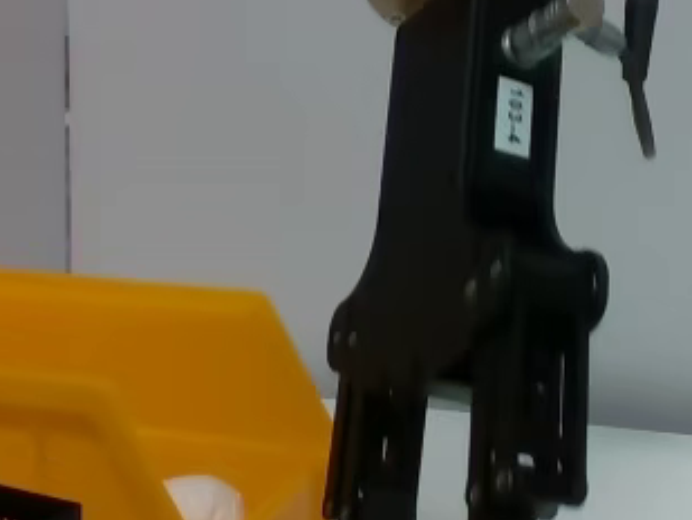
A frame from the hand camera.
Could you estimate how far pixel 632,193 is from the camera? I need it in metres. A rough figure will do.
It's roughly 0.80 metres from the lens.

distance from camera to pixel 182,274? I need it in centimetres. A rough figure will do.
88 centimetres or so.

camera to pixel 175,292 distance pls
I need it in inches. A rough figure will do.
That's 22 inches.

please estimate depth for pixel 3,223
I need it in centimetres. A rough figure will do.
I'd estimate 87 centimetres.

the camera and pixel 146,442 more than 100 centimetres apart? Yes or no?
No.

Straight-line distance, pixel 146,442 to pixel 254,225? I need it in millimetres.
That's roughly 309 millimetres.

